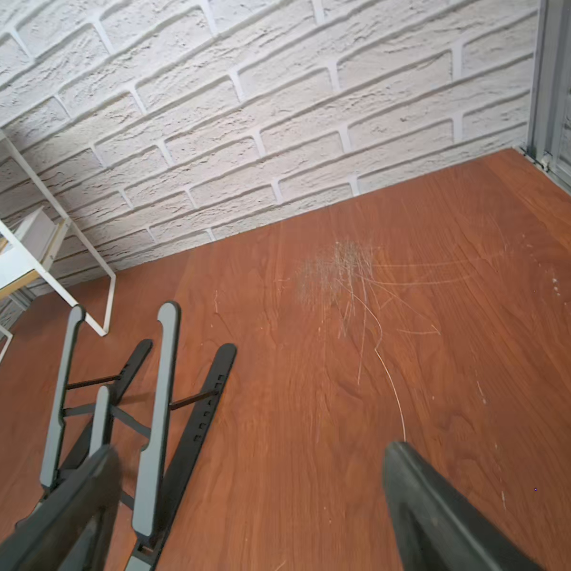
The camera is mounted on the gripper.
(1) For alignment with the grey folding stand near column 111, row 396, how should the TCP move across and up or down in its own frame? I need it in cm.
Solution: Left by 17.3 cm, down by 19.7 cm
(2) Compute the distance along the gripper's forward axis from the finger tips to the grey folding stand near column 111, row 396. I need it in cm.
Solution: ~21.9 cm
